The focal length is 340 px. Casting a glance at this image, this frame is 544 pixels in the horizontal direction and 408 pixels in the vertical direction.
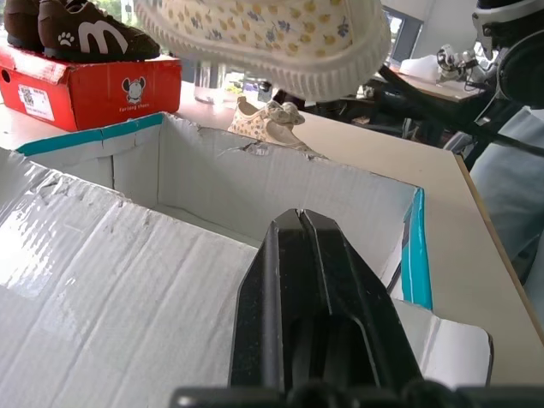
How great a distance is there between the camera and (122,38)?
45.7cm

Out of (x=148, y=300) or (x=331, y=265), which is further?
(x=148, y=300)

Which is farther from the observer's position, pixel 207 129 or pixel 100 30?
pixel 100 30

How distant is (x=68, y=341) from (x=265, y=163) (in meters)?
0.18

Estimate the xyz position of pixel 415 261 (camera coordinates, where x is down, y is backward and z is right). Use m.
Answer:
(0.028, -0.164, 0.070)

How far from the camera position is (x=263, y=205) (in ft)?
0.94

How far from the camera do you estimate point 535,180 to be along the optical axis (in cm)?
77.7

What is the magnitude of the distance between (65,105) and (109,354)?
0.40 m

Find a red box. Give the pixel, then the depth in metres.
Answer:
(92, 85), 0.431 metres

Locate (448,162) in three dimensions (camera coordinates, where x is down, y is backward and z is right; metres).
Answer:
(-0.079, -0.633, 0.333)

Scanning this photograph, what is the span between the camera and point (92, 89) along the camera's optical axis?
43.3 cm

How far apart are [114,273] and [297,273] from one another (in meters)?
0.11

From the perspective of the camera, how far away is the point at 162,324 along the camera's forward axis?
0.431ft

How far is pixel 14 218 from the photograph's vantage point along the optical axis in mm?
165

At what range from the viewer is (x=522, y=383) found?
0.735ft

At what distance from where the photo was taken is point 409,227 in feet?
0.66

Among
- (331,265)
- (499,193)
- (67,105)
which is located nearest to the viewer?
(331,265)

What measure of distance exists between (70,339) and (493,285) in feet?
1.11
